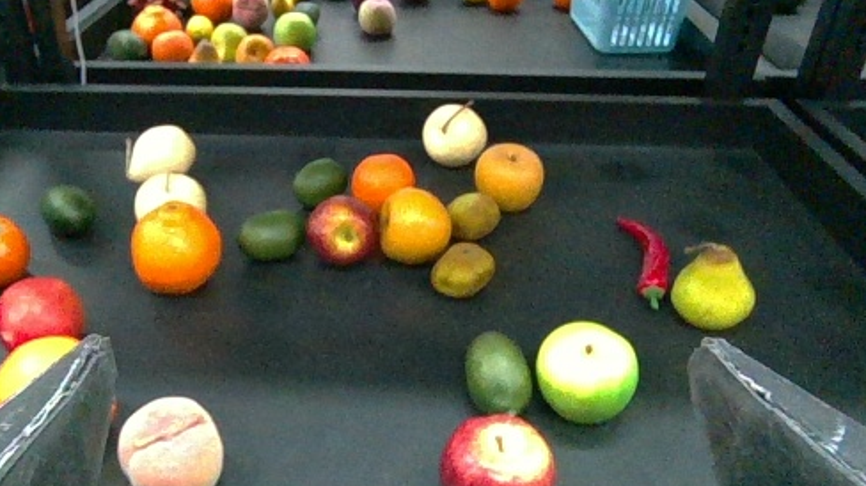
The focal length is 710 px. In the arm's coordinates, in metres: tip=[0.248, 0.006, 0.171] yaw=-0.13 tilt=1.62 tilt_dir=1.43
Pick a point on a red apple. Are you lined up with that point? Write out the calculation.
Red apple: pixel (497, 472)
Where the gripper would land if lowered vertically: below the picture
Gap right in the picture ≈ 0.092 m
Gap up in the picture ≈ 0.271 m
Picture right, in the arm's axes = (cos(yaw), sin(yaw)) = (cos(-0.13), sin(-0.13)) = (0.992, -0.130)
Picture up, in the arm's axes = (-sin(yaw), cos(yaw)) = (0.130, 0.992)
Move = gap right × picture right + gap up × picture up = 0.092 × (0.992, -0.130) + 0.271 × (0.130, 0.992) = (0.126, 0.257) m
New position = tip + move = (0.248, 0.006) + (0.126, 0.257) = (0.374, 0.263) m
Length of the move = √(0.126² + 0.257²) = 0.286 m
Lined up (within 0.02 m)? 0.286 ≥ 0.02, so no
